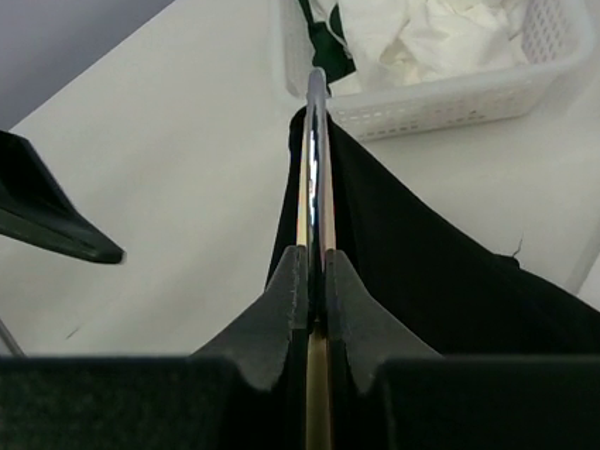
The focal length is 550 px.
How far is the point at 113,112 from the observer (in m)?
0.629

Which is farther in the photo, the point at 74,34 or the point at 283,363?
the point at 74,34

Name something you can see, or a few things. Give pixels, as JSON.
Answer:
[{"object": "hanger", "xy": [315, 148]}]

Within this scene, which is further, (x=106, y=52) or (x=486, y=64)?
(x=106, y=52)

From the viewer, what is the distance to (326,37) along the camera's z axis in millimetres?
538

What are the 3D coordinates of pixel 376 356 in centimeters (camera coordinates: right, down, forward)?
(1.1, 1.9, 7.9)

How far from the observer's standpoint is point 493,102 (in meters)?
0.468

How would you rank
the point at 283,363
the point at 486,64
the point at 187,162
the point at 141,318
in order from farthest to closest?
the point at 187,162 → the point at 141,318 → the point at 486,64 → the point at 283,363

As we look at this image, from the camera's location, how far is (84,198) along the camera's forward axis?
1.897 ft

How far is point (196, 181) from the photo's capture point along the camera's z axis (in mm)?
557

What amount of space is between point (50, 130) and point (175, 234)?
23.1 centimetres

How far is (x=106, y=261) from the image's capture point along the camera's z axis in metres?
0.179

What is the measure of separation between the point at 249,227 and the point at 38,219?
1.139 feet

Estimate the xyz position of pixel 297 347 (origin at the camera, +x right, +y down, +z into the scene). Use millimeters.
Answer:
(0, 18, 84)

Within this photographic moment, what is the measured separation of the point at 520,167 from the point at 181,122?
0.351m

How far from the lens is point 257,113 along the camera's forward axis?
1.910 ft

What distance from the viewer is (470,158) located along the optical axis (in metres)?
0.502

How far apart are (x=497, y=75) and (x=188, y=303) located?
0.321 m
